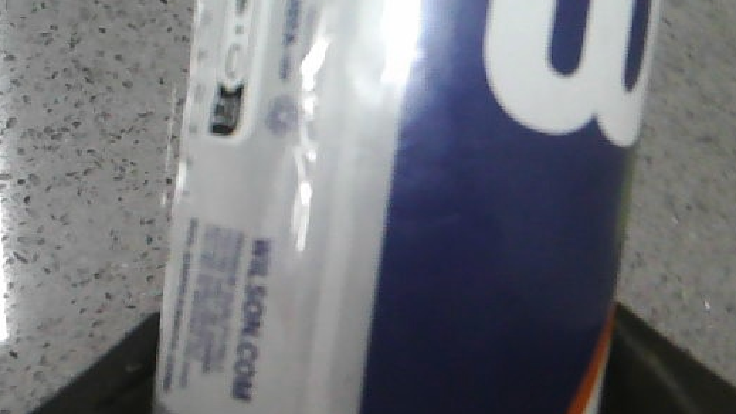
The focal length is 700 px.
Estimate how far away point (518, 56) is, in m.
0.07
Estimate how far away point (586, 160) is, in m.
0.08
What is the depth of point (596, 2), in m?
0.08
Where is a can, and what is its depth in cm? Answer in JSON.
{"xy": [426, 14], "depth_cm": 7.0}
